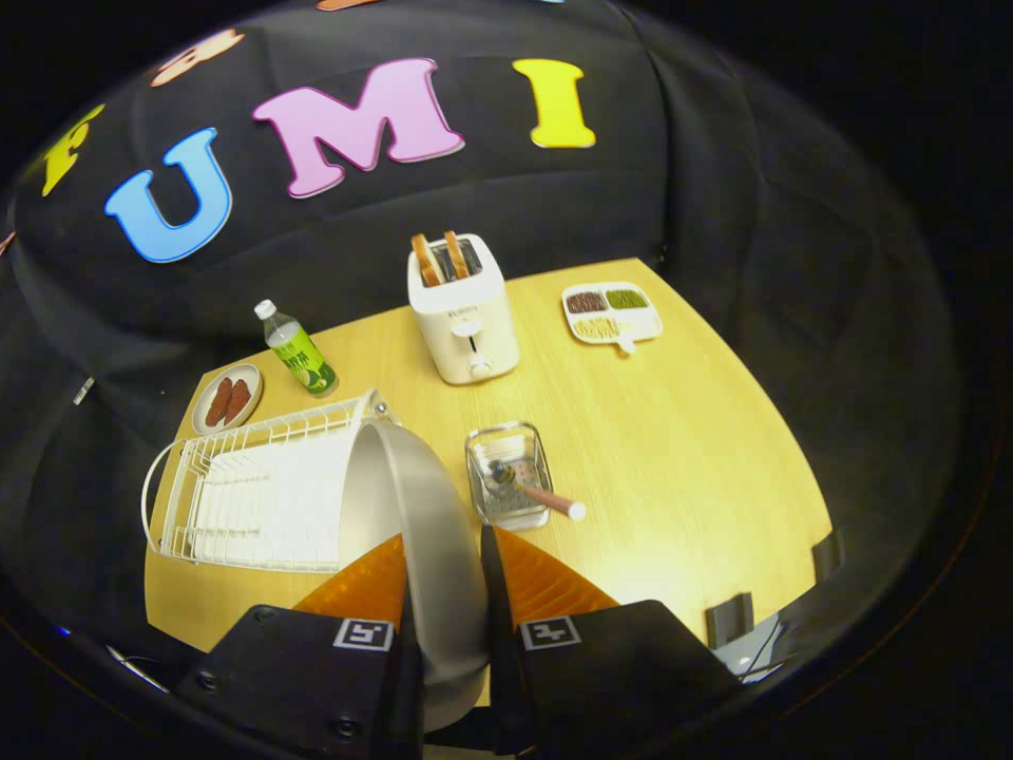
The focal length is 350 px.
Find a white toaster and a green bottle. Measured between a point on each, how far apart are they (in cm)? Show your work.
White toaster: at (461, 307), depth ≈ 38.9 cm
Green bottle: at (287, 339), depth ≈ 45.4 cm
Difference in the image plane ≈ 25.3 cm
Depth difference = 45.4 − 38.9 = 6.5 cm
Distance = √(difference in the image plane² + depth difference²) = √(25.3² + 6.5²) = 26.1 cm
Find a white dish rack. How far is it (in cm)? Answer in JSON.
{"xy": [254, 489], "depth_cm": 44.5}
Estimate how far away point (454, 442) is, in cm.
43.8
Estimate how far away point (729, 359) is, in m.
0.405
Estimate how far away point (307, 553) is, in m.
0.359
